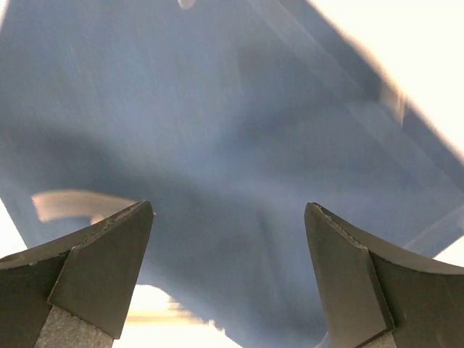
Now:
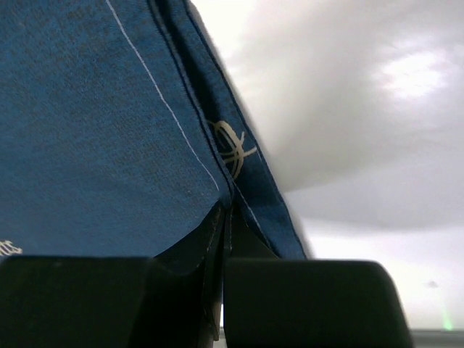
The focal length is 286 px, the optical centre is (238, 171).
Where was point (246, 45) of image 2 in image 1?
[419, 77]
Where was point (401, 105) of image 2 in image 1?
out of view
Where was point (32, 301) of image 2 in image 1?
on the gripper
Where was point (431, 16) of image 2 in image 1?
out of view
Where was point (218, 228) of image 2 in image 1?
on the gripper
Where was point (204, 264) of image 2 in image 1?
on the gripper
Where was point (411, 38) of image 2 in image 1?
out of view
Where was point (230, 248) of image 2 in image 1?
on the gripper
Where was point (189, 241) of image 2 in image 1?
on the gripper
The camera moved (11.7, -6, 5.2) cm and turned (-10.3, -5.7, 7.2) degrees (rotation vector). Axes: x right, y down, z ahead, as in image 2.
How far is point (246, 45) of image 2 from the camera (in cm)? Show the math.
Same point in image 1: (419, 77)
Lens distortion: small
With the camera's turn undone = (419, 77) rotated by (10.3, 5.7, -7.2) degrees = (462, -23)
Parallax in x = 462 - 246 = 216 px
Pixels from centre = 462 - 238 = 224 px
Depth = (focal length · move right - pixels from centre · move ahead) / parallax = (286 · 11.7 - 224 · 5.2) / 216 = (3346.2 - 1164.8) / 216 = 2181.4 / 216 = 10.1 cm
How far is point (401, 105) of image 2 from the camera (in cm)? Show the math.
Same point in image 1: out of view, so can't triangulate
Depth ≈ 10.0 cm
